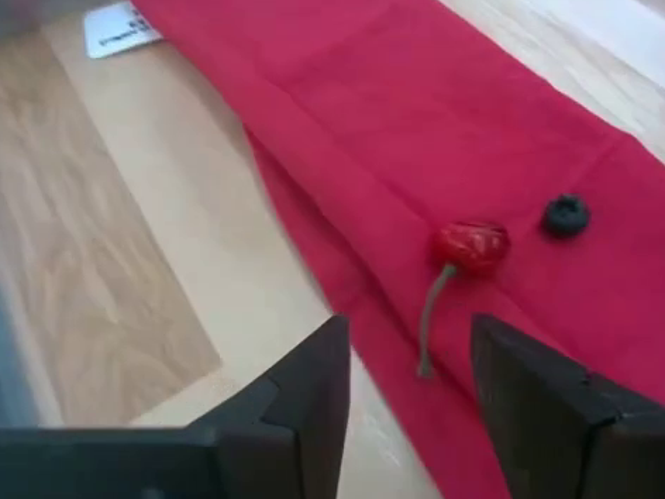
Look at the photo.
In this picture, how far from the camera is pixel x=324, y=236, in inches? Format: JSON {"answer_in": 6.2}
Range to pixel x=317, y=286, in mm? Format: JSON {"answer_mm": 155}
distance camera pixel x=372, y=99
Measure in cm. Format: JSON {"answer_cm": 18.6}
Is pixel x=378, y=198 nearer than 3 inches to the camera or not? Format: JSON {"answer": false}
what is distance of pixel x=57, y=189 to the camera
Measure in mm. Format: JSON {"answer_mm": 182}
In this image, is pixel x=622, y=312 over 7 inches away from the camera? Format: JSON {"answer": false}
